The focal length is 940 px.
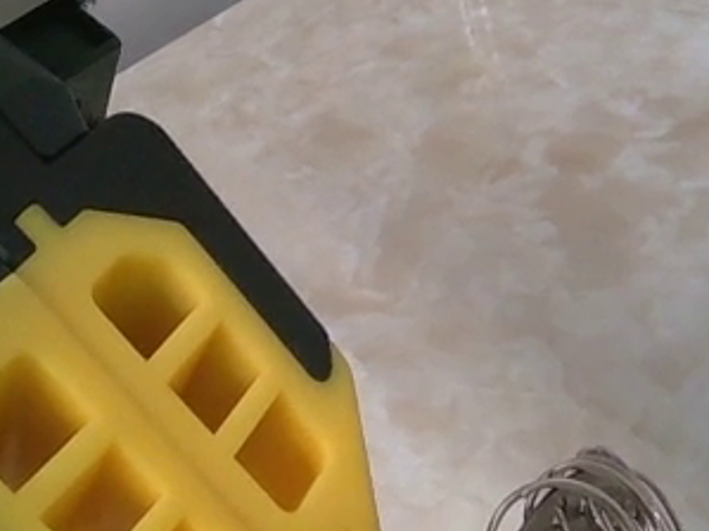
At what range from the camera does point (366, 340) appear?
1.422 ft

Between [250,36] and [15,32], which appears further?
[250,36]

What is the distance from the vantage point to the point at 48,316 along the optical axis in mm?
94

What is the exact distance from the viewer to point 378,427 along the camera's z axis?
0.395 meters

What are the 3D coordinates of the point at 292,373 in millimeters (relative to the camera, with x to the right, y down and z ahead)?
(-7, 13, 110)

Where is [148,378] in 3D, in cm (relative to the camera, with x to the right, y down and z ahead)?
(-2.2, 1.2, 9.8)

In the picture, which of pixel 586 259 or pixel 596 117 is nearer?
pixel 586 259

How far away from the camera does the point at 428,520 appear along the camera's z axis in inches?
14.03

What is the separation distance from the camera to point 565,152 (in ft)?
1.610

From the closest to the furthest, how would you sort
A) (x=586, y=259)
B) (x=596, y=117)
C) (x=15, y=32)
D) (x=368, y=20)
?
1. (x=15, y=32)
2. (x=586, y=259)
3. (x=596, y=117)
4. (x=368, y=20)

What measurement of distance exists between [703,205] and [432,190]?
0.447 ft

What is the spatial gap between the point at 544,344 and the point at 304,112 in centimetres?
25.3

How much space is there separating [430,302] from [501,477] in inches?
4.09

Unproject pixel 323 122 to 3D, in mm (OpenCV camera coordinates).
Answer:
(-19, -88, 576)

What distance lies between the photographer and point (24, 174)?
0.320ft

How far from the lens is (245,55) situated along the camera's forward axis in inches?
26.17

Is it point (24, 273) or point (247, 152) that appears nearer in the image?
point (24, 273)

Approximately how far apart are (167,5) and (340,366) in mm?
692

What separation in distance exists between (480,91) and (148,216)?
18.47 inches

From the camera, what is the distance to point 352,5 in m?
0.674

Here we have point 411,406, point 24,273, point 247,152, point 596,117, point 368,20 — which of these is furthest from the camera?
point 368,20

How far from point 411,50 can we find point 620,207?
213 mm

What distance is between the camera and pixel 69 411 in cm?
9.4
